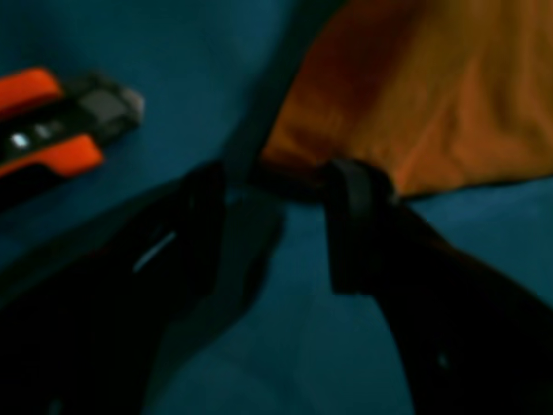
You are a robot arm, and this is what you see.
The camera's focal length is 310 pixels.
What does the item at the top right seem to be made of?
Soft fabric
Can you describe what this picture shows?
Two dark gripper fingers reach toward a crumpled orange cloth on a blue-green surface, with part of an orange-and-black object at the left.
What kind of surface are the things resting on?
They are on a dark blue-green surface in dim light.
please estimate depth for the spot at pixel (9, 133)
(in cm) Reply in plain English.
The spot at pixel (9, 133) lies at roughly 8.7 centimeters from the camera.
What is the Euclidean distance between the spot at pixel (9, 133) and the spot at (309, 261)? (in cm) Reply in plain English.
As the crow flies, the spot at pixel (9, 133) to the spot at (309, 261) is 10.7 centimeters.
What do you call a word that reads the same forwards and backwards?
A palindrome
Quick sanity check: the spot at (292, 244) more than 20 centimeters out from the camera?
No
